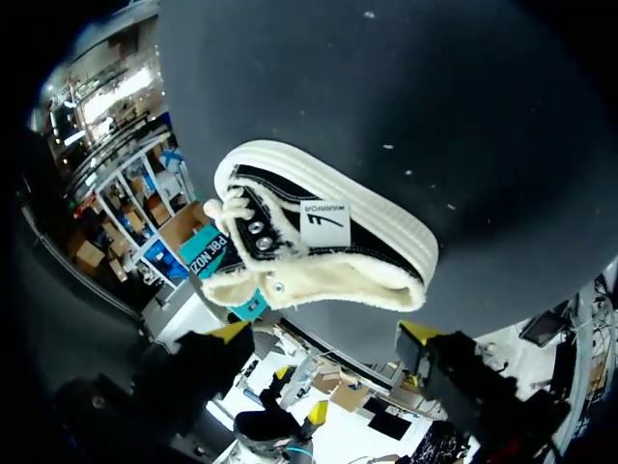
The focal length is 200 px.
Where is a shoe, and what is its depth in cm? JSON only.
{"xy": [361, 250], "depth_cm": 14.1}
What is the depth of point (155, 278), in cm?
303.7
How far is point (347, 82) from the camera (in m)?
0.10
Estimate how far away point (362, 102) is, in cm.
11.0
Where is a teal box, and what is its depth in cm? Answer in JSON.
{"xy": [205, 251], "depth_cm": 52.5}
